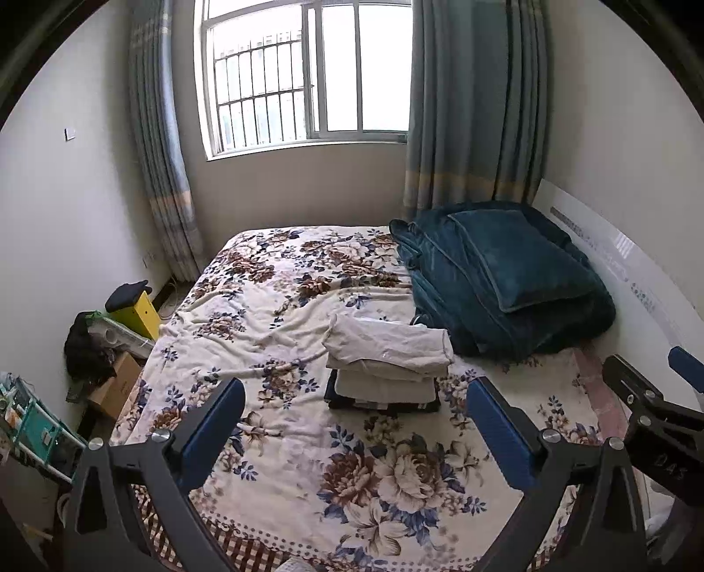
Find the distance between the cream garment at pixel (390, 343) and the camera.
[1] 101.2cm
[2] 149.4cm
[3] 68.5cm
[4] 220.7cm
3

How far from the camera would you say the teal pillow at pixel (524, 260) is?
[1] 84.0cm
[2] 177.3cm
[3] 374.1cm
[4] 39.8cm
1

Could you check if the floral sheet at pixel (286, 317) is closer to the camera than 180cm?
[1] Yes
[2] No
1

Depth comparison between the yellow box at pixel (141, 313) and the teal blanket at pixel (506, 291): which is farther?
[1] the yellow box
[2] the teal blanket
1

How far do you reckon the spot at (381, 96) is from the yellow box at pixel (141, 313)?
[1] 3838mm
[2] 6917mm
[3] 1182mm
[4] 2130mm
4

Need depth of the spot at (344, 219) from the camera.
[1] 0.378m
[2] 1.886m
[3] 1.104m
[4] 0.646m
2

